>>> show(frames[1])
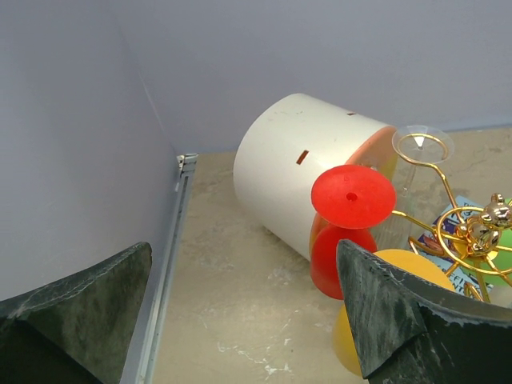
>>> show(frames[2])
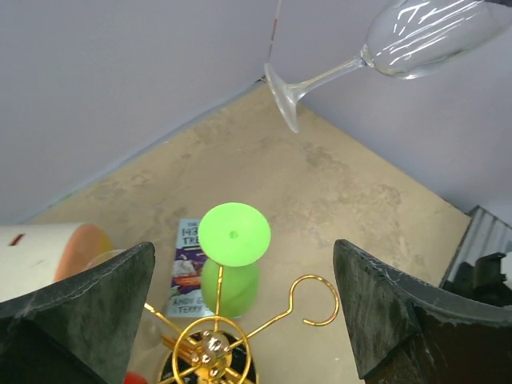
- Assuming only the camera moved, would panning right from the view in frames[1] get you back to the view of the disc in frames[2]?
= yes
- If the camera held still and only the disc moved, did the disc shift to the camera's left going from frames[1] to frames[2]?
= yes
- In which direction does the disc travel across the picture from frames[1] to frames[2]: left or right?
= left
